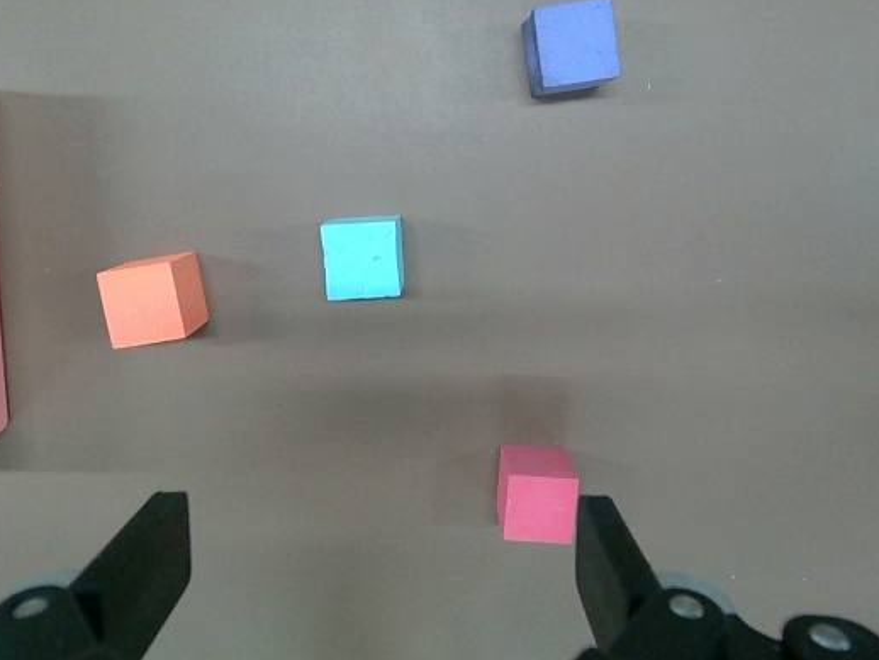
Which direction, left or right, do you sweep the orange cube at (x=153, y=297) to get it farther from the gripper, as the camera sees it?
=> Left
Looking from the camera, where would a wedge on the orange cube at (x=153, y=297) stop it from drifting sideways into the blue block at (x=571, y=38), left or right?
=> Right
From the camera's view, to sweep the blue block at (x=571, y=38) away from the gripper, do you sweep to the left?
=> No
